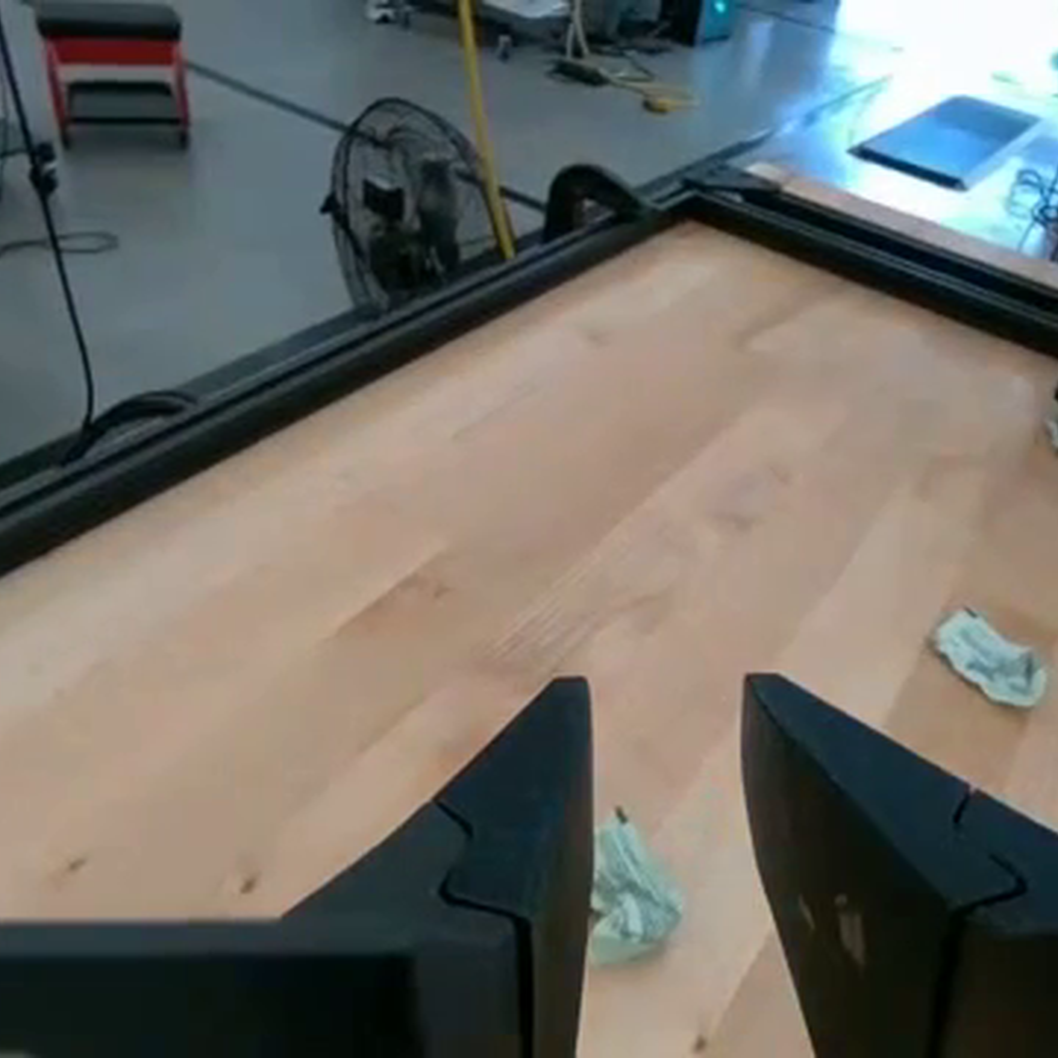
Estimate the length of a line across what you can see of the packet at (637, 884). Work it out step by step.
Physical size ≈ 4.2 cm
Opposite edges: (637, 824), (637, 959)
Size in pixels = 959 - 824 = 135 px
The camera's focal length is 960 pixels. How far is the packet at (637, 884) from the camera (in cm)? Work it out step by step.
Depth = focal length × physical size / size in pixels = 960 × 4.2 / 135 = 29.9 cm
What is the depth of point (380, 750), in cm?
32.3
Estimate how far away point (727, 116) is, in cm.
398.7
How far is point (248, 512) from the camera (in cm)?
40.6
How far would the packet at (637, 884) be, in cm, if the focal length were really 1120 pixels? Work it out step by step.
Depth = focal length × physical size / size in pixels = 1120 × 4.2 / 135 = 34.8 cm
